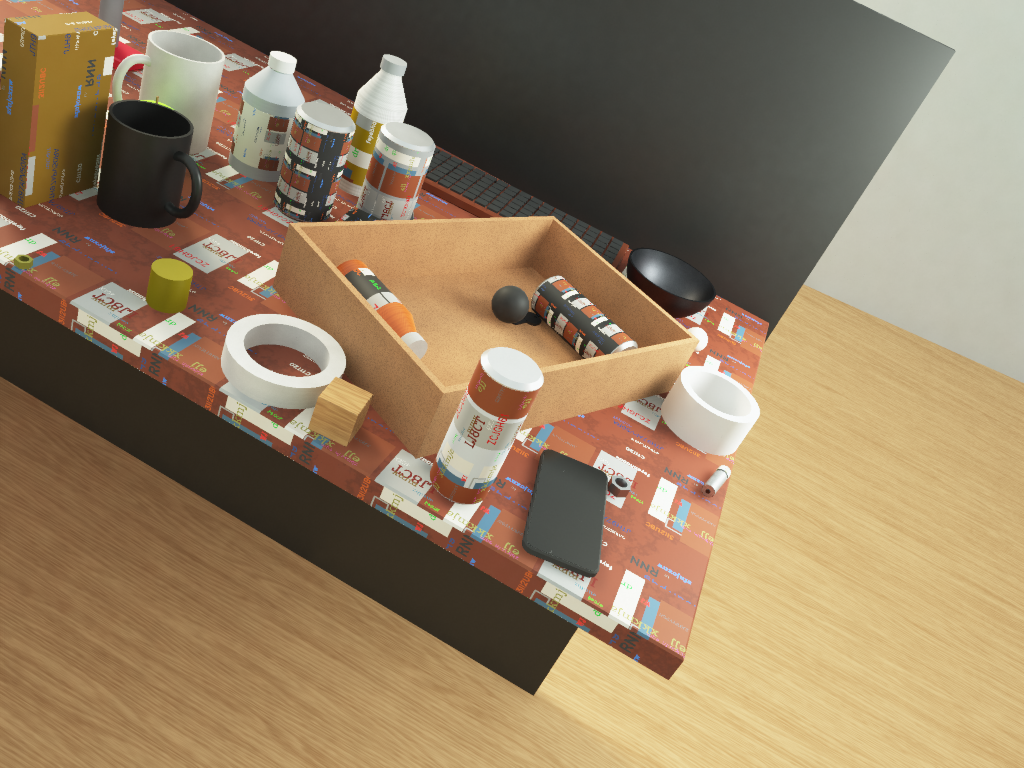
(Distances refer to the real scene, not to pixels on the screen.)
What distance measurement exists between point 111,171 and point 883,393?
11.318 ft

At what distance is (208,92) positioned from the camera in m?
1.019

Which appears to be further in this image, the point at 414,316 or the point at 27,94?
the point at 414,316

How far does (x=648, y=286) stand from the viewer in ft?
3.742

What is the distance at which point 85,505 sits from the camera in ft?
5.819

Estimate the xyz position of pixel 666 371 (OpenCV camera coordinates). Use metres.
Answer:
(0.173, -0.014, 0.994)

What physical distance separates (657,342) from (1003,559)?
2539 mm

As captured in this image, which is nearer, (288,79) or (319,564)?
(288,79)

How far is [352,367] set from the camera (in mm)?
820

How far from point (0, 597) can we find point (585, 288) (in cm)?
119.3

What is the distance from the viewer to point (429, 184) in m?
1.216

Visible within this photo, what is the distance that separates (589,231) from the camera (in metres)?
1.284

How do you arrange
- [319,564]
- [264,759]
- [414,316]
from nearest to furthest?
[414,316], [264,759], [319,564]

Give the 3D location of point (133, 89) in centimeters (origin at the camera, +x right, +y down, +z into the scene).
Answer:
(-48.1, -37.5, 113.1)

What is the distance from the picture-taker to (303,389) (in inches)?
29.69

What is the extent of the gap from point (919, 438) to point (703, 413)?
291.6cm

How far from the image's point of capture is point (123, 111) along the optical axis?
87.9 centimetres

